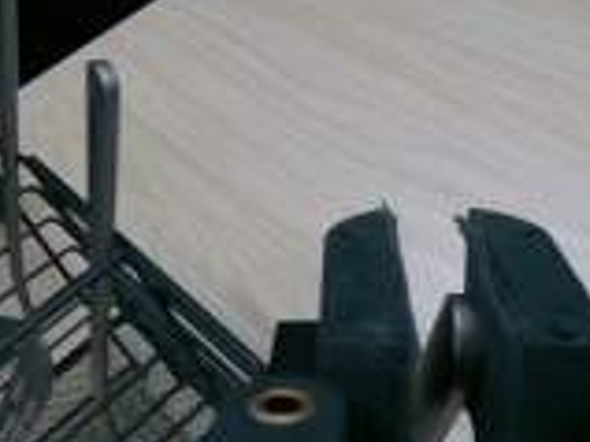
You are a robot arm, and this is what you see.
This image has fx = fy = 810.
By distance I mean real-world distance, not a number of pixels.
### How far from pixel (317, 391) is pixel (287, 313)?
It comes to 284 mm.

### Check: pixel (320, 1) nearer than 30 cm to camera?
no

